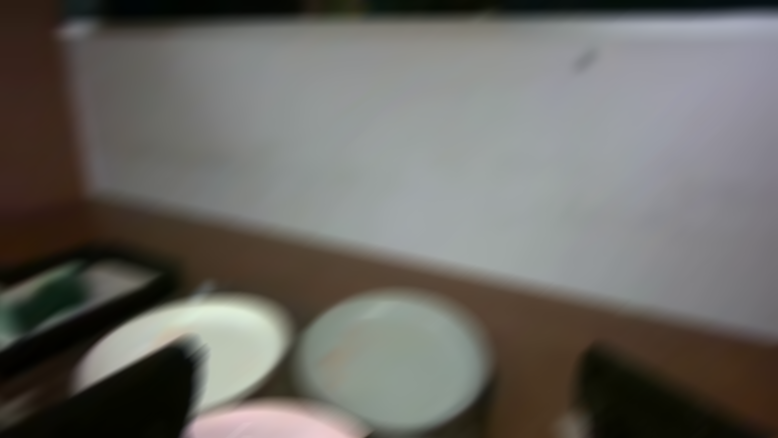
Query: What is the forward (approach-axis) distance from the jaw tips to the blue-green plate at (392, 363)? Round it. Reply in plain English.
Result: Approximately 25 cm.
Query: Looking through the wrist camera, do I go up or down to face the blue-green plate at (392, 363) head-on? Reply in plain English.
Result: That's a move down.
